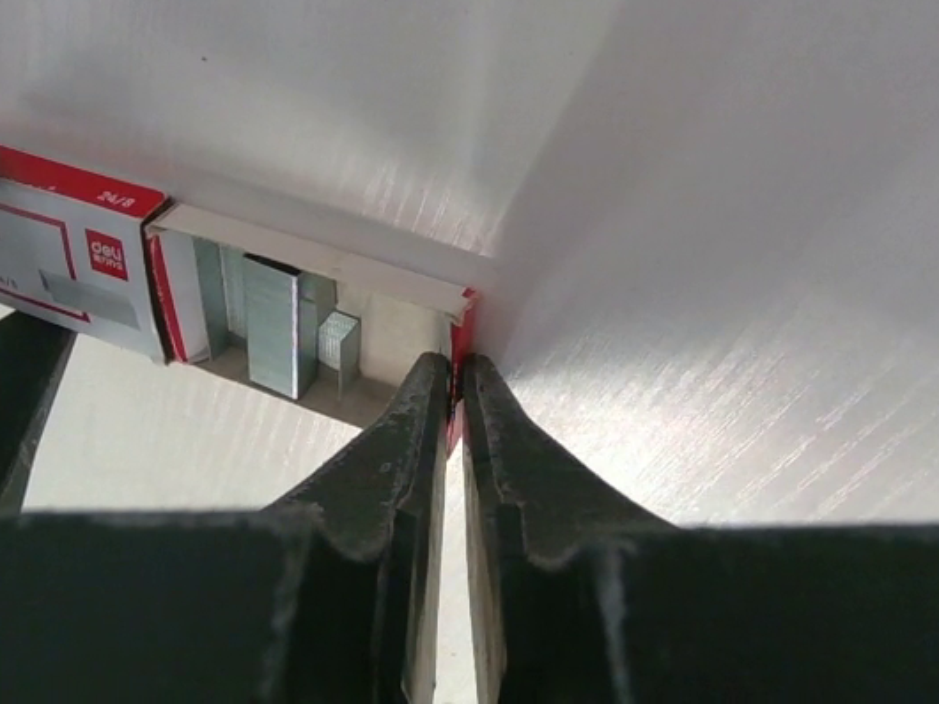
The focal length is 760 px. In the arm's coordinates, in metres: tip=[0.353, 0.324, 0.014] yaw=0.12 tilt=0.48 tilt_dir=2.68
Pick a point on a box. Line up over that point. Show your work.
Box: at (39, 247)
Going straight down, the gripper lands at: (457, 359)
Gap right in the picture ~ -0.091 m
Gap up in the picture ~ 0.011 m
Picture right, in the arm's axes = (cos(yaw), sin(yaw)) = (cos(0.12), sin(0.12)) = (0.993, 0.120)
Picture up, in the arm's axes = (-sin(yaw), cos(yaw)) = (-0.120, 0.993)
Move = gap right * picture right + gap up * picture up = -0.091 * (0.993, 0.120) + 0.011 * (-0.120, 0.993) = (-0.092, 0.000) m
Target = tip + move = (0.353, 0.324) + (-0.092, 0.000) = (0.261, 0.324) m
Distance to move = sqrt((-0.092)**2 + 0.000**2) = 0.092 m
Lined up to begin with (within 0.02 m)? 0.092 >= 0.02, so no
